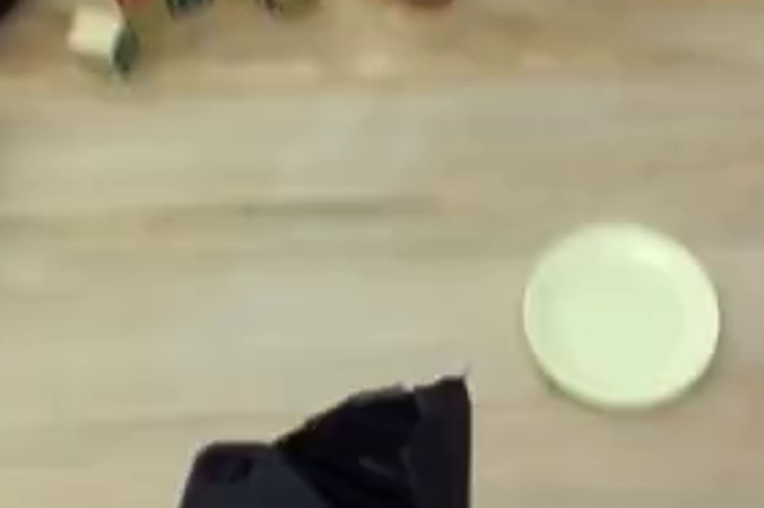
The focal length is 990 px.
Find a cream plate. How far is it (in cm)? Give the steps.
Position in the image: (621, 311)
Endpoints: (523, 315), (719, 315)
Apparent span = 719 - 523 = 196 px
Actual span ≈ 11.5 cm
Depth = focal length · actual span / apparent span = 990 · 11.5 / 196 = 58.1 cm
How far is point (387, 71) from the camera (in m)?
0.654
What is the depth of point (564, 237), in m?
0.610
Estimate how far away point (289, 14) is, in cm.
67.1
